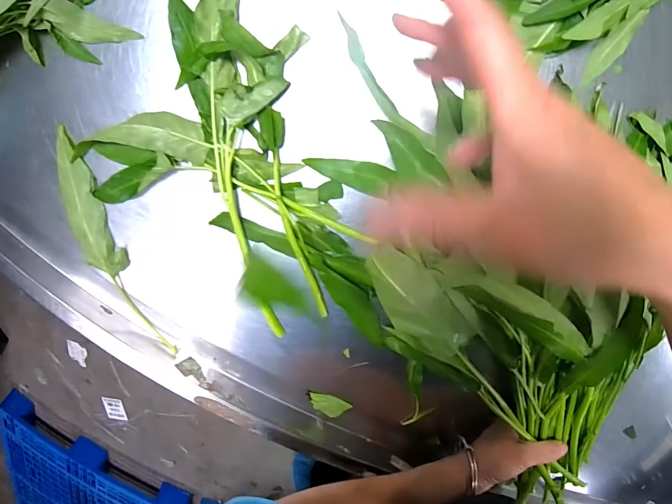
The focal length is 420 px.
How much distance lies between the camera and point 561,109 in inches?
4.58

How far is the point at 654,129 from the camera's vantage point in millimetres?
273

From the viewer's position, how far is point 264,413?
1.250 ft

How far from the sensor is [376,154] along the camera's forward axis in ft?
1.015

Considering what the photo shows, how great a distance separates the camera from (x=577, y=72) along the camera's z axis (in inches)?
11.10

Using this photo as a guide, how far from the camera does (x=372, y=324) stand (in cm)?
35.1

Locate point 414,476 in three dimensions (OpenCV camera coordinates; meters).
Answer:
(0.058, 0.188, 0.311)

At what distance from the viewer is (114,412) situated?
1.421m

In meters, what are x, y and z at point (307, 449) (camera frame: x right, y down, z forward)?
(-0.036, 0.186, 0.372)

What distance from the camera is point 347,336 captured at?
1.182 ft

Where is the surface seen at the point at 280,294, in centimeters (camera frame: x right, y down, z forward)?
(-2.7, 1.9, 19.7)

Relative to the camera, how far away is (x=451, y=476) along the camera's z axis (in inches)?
12.57
